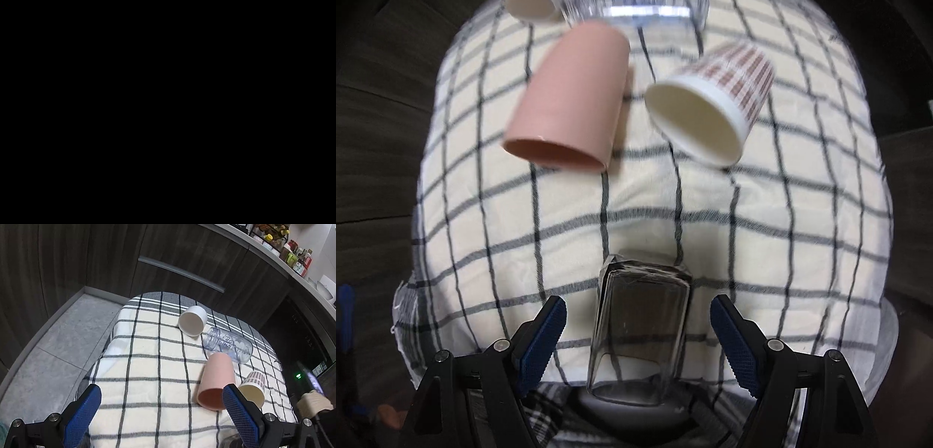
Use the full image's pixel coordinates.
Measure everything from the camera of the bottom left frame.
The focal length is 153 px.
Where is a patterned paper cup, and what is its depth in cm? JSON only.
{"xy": [253, 387], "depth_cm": 26.4}
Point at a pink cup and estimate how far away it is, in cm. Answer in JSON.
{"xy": [216, 382], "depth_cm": 24.4}
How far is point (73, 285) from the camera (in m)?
0.89
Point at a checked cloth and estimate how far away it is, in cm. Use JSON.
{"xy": [153, 368], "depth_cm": 30.4}
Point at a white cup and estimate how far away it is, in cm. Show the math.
Pixel: (192, 320)
Endpoints: (184, 333), (202, 308)
Size in the image = sqrt((202 - 184)^2 + (333 - 308)^2) = 31 px
True size: about 8.2 cm
Depth = focal length * true size / size in the image = 153 * 8.2 / 31 = 40.5 cm
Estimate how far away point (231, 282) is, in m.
0.86
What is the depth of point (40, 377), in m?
0.62
